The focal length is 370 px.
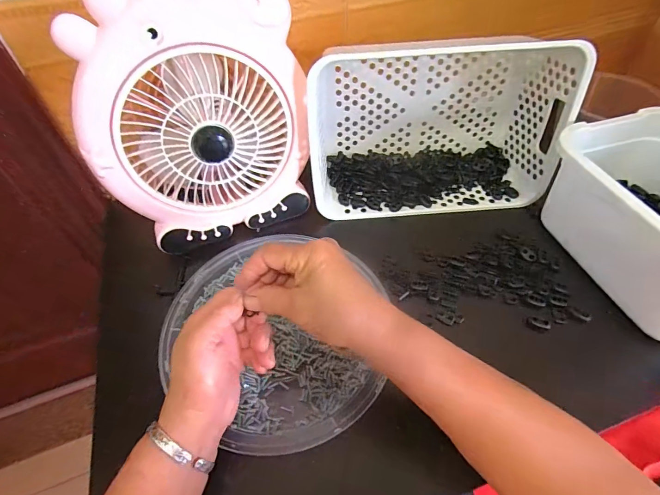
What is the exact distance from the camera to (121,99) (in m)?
0.344

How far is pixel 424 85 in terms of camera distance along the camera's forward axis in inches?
19.77

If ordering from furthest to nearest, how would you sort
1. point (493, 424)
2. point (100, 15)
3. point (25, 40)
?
point (25, 40)
point (100, 15)
point (493, 424)

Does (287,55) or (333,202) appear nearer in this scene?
(287,55)

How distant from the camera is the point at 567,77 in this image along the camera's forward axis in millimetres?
425

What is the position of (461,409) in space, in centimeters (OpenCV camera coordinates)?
(9.2, 11.4, 25.9)

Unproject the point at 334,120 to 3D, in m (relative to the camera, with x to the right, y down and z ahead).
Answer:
(0.006, -0.179, 0.521)

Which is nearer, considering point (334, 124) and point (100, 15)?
point (100, 15)

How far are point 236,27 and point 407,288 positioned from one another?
1.049 ft

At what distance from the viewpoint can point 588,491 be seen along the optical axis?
0.752 ft

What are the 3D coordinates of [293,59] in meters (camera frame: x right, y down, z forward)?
(-0.039, -0.198, 0.390)

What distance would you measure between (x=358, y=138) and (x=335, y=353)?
0.318 metres

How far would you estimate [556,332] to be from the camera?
38.5cm

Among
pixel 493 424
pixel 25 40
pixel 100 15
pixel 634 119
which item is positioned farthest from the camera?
pixel 634 119

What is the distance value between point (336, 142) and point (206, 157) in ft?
0.684

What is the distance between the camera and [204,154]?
40.0cm

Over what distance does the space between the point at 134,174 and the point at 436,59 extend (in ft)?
1.295

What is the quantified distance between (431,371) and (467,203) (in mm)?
312

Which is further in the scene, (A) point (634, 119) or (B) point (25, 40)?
(A) point (634, 119)

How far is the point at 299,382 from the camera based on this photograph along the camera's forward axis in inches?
14.20

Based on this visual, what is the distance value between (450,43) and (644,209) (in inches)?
11.04

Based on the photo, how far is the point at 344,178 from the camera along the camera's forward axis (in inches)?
21.25

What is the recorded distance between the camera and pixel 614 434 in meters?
0.566
